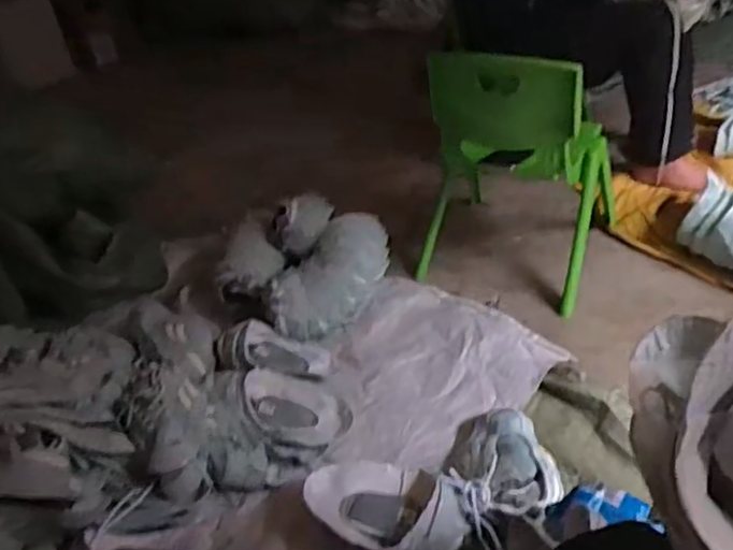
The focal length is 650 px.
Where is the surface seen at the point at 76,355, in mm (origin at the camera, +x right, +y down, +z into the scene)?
(-556, 154, 1241)

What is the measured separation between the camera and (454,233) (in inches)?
60.16

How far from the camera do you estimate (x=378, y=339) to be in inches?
53.24

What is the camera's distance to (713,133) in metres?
1.804

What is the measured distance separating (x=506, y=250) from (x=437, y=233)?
0.547 feet

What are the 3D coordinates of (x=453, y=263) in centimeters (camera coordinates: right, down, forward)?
(20.4, -2.6, 152.3)

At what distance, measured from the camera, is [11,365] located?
108.9 centimetres

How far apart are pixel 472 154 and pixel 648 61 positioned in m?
0.651

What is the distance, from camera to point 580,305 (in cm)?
138.9

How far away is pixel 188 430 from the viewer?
107.3cm

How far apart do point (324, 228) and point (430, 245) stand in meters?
0.265

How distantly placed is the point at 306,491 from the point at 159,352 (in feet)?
1.539

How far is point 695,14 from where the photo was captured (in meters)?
1.570

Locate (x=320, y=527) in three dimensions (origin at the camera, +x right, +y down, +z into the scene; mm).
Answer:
(-72, 398, 1007)

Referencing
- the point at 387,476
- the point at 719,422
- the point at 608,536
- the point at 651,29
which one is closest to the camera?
the point at 719,422

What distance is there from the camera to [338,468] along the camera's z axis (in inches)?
40.36

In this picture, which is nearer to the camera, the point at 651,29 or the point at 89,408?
the point at 89,408

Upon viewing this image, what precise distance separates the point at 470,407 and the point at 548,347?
21.8 cm

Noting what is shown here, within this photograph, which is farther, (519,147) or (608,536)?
(519,147)

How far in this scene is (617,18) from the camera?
1.701 meters

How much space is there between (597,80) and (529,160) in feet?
2.216

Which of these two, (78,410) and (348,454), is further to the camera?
(348,454)

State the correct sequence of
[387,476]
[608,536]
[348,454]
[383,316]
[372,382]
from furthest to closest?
1. [383,316]
2. [372,382]
3. [348,454]
4. [387,476]
5. [608,536]
